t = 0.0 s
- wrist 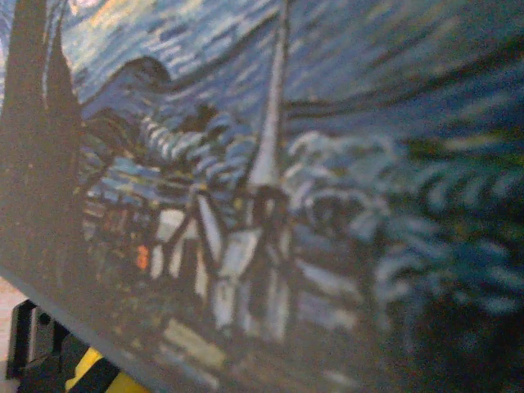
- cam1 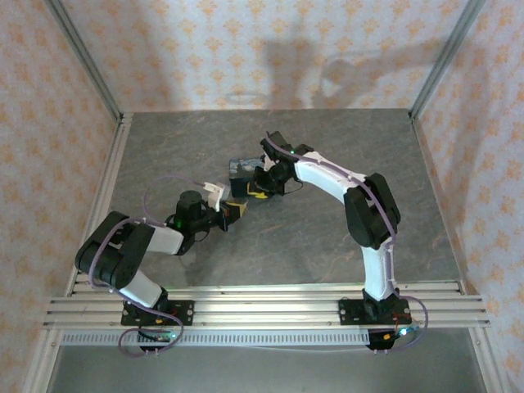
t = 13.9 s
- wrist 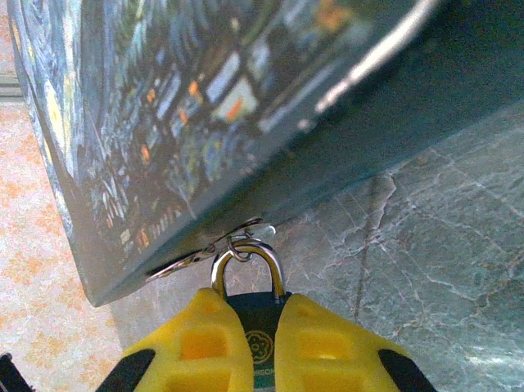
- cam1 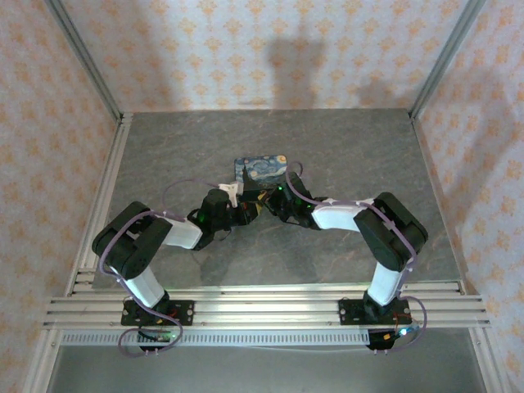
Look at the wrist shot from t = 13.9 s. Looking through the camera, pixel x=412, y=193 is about 9.6cm away.
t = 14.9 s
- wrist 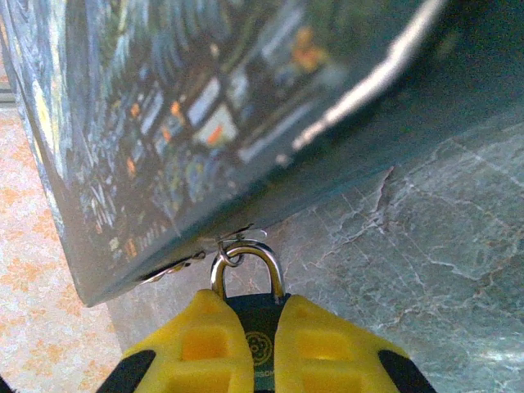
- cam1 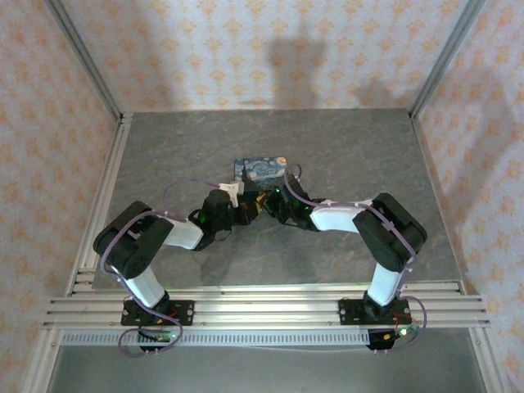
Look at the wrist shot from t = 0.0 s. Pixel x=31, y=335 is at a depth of 14.5cm.
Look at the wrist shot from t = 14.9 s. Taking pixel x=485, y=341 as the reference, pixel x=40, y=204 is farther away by 50.7cm.
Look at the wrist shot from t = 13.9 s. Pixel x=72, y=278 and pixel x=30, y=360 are 13.7cm apart.
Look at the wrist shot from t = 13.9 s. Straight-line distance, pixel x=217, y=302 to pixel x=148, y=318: 30.8cm.
